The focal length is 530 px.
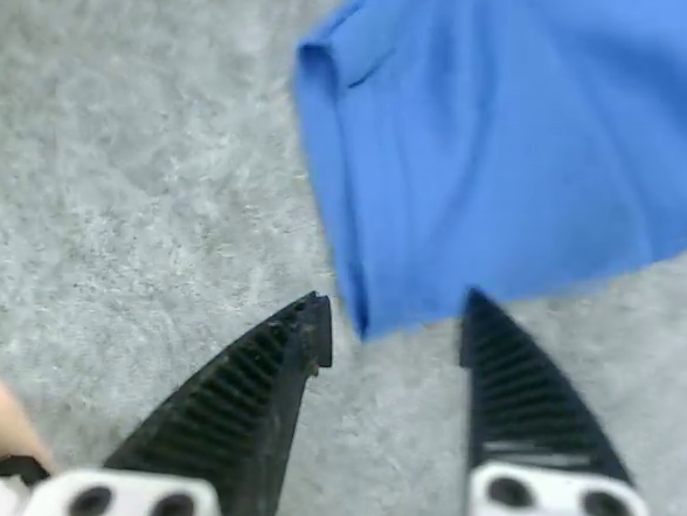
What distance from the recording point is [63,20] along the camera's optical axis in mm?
147

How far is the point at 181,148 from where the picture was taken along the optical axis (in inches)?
6.47

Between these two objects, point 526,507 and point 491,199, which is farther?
point 491,199

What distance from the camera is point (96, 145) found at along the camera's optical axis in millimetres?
161

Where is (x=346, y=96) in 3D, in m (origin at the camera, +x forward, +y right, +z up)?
(0.164, 0.001, 0.050)

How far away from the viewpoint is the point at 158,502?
0.074 meters

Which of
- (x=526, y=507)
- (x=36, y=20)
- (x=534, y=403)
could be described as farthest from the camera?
(x=36, y=20)

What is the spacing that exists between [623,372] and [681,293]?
0.040 meters

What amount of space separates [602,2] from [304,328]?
0.137 meters

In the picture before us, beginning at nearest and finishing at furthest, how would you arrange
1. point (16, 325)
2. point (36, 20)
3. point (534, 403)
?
point (534, 403), point (36, 20), point (16, 325)

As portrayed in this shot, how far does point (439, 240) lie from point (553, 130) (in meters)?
0.052

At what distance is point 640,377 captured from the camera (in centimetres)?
22.6

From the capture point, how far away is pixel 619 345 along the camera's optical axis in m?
0.218

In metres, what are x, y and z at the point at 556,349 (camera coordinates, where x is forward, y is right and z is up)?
(0.214, 0.085, -0.037)

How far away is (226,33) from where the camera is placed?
0.153m

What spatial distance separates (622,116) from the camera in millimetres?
179

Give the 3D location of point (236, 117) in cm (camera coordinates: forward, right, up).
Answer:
(16.3, -3.3, 4.3)

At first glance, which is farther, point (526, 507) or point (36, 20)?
point (36, 20)

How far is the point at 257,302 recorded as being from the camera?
0.189 m

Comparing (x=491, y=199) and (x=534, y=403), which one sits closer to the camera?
(x=534, y=403)

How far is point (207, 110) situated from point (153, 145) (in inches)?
0.79

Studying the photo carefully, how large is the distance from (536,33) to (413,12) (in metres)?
0.040

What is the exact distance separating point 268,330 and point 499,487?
5.9 centimetres
